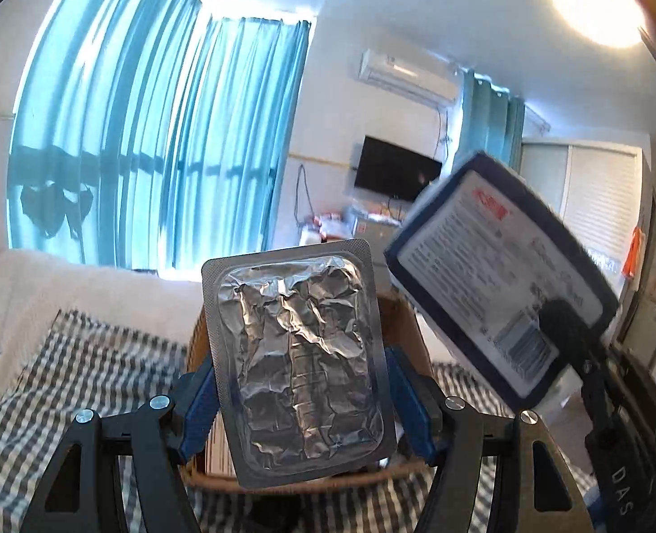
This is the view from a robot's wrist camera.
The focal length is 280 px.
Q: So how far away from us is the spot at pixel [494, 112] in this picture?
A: 202.7 cm
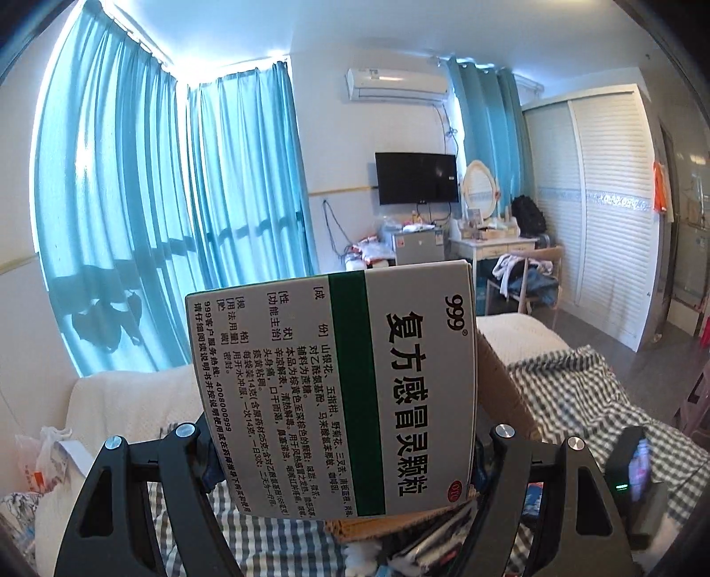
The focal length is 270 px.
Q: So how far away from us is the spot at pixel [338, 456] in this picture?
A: 7.1 cm
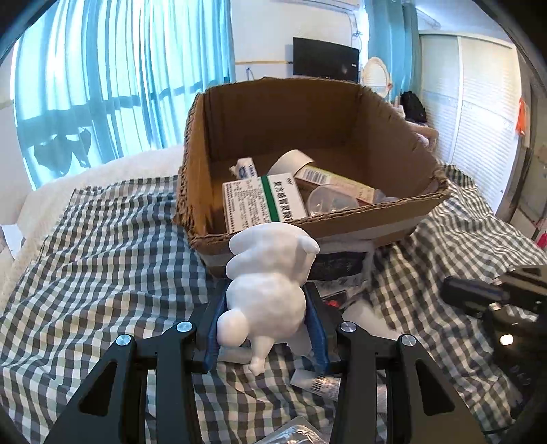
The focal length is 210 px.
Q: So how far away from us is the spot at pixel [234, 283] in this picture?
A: 9.4 cm
